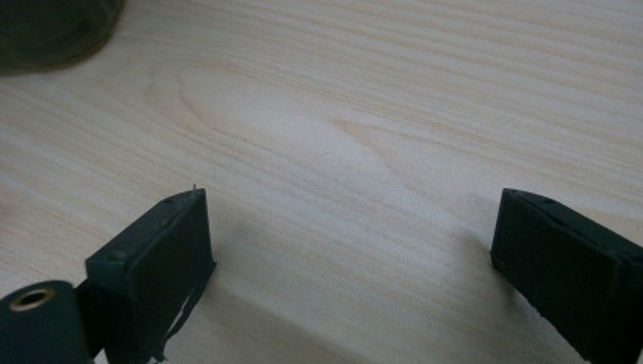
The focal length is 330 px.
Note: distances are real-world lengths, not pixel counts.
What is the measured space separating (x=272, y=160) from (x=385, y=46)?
0.074 m

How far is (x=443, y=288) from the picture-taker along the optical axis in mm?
95

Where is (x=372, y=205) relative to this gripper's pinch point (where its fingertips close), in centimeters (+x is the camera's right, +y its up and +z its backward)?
(0.8, -0.1, 0.4)

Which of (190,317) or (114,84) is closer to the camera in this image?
(190,317)

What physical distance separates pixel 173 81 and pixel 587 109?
164 mm

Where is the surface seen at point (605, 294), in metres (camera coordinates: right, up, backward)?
(0.050, -0.020, -0.058)

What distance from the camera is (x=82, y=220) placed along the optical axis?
10.7 centimetres

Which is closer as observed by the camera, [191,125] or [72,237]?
[72,237]

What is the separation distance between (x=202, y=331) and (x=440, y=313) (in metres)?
0.067

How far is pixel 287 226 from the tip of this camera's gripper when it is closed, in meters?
0.022

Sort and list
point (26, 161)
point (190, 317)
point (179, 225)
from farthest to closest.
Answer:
point (26, 161) → point (190, 317) → point (179, 225)

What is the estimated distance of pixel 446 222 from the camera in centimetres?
10.5

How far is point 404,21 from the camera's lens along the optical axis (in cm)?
15.2

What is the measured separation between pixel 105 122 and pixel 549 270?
15.0cm

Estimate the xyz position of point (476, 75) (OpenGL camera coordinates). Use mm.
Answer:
(64, 44, -135)

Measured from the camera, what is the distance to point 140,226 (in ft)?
0.209

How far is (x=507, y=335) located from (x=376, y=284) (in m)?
0.037

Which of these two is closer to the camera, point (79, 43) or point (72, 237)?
point (72, 237)

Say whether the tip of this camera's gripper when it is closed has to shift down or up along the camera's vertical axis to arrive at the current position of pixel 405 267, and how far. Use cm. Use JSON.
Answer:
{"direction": "down", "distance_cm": 1.9}

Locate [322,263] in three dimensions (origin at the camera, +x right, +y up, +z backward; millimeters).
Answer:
(0, -25, -99)

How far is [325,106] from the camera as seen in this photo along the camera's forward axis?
128 mm

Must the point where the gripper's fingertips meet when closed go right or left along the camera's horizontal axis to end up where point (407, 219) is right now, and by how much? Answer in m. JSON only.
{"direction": "right", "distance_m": 0.019}

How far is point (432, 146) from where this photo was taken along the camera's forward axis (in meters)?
0.119

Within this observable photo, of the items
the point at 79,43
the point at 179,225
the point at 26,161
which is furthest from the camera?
the point at 79,43

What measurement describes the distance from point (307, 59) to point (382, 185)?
0.067 metres

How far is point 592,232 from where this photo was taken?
64 mm

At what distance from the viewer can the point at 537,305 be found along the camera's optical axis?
0.074 m
